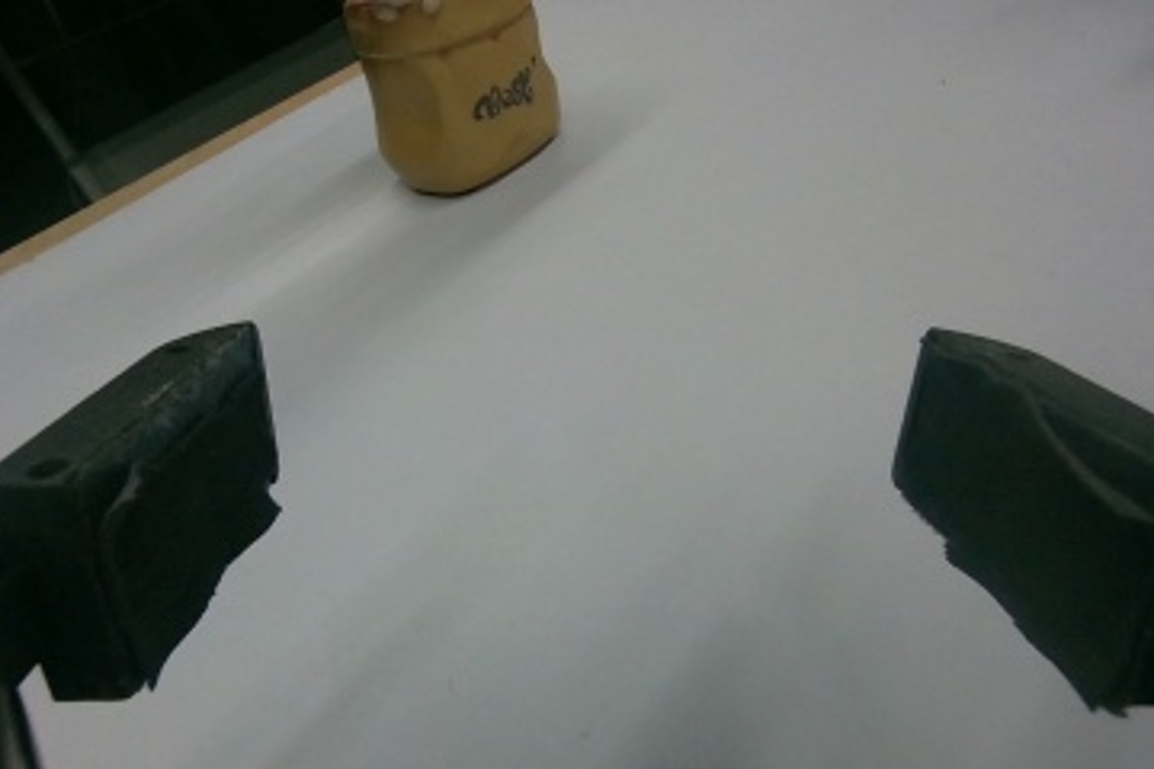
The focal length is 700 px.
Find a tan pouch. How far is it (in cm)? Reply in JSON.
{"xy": [453, 59], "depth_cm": 26.9}
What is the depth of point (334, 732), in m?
0.143
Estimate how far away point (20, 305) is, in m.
0.333
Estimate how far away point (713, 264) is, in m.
0.229
